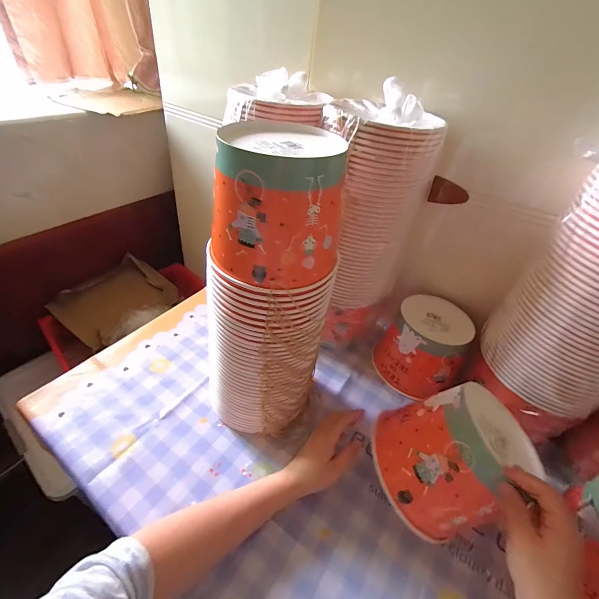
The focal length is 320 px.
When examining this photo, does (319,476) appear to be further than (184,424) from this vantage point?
No

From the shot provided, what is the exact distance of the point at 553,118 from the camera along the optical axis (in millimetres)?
542

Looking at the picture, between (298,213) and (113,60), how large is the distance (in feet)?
4.527

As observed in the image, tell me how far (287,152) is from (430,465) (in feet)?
1.262

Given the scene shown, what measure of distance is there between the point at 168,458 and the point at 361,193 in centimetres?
47.0

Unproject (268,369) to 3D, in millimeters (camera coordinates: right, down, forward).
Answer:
(-41, 87, 417)

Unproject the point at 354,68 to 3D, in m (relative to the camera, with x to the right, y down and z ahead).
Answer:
(0.100, -0.429, 0.568)

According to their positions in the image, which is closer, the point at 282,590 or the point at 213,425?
the point at 282,590

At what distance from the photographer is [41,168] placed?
0.772 m

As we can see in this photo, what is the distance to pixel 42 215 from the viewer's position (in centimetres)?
89.9

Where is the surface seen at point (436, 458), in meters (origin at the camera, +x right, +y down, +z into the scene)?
(0.157, 0.182, 0.392)

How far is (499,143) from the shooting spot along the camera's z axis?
23.28 inches

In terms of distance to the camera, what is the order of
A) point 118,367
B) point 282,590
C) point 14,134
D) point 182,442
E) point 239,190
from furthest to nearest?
point 14,134 → point 118,367 → point 182,442 → point 282,590 → point 239,190

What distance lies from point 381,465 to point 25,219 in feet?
3.530

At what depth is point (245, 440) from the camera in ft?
1.696

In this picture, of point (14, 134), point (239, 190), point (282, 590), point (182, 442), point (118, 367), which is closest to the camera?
point (239, 190)

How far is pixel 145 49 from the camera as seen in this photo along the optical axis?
1018mm

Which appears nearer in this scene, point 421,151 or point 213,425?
point 421,151

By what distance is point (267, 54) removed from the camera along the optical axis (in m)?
1.510

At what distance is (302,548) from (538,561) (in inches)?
9.93

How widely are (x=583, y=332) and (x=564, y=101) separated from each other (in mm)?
401

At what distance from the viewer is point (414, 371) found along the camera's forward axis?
59.5 centimetres

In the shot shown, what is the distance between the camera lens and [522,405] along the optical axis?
1.626ft
